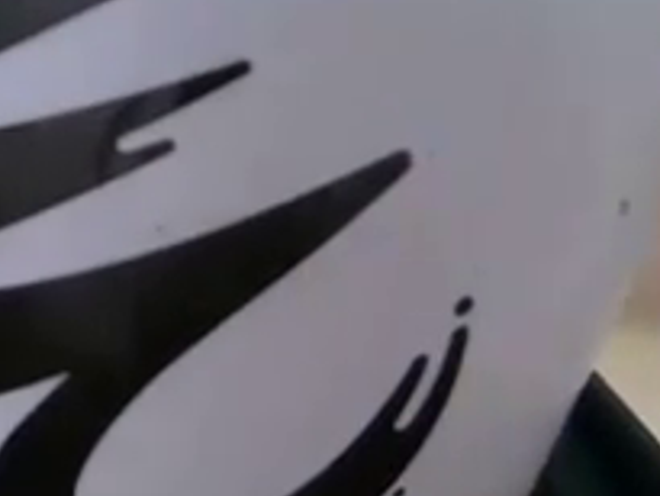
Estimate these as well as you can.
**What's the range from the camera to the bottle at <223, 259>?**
2.5 inches

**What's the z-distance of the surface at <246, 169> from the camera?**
2.5 inches

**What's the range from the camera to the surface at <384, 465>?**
3.0 inches

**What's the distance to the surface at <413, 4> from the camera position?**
2.4 inches

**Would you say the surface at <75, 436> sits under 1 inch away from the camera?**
No

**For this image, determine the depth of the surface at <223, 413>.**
2.7 inches

